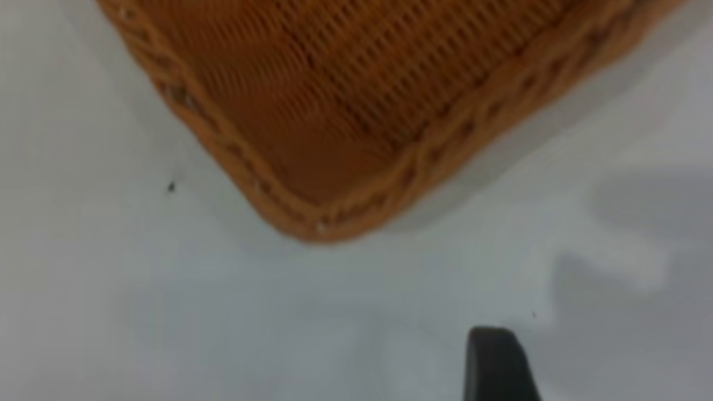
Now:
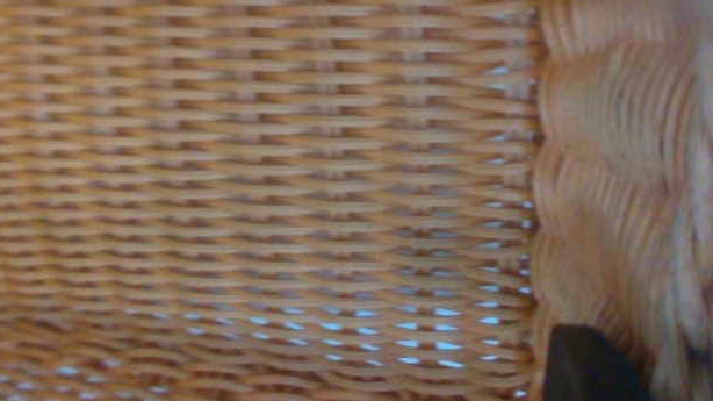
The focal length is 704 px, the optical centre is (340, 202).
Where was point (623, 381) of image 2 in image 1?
on the gripper
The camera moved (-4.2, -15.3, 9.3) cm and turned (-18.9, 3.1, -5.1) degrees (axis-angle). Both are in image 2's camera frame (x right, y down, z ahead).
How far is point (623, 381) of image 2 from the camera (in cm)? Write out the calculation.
In image 1: it moves with the camera, so can't triangulate
Depth by eye ≈ 10.4 cm
